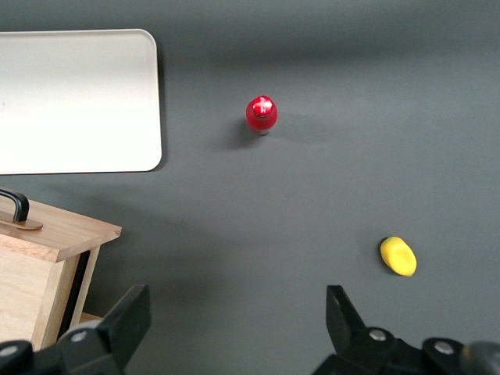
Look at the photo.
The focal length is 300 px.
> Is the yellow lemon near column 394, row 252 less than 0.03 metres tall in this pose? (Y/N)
N
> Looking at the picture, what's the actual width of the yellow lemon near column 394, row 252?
0.052 metres
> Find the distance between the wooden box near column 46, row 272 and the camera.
0.414 metres
